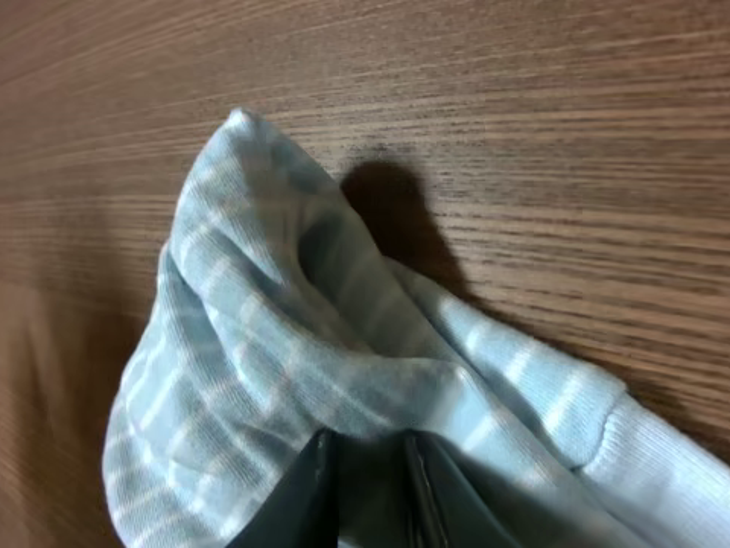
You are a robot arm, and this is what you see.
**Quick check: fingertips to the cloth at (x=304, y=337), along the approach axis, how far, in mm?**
Around 8 mm

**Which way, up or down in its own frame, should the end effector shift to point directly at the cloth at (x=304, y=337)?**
Up

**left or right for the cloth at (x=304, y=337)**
Left

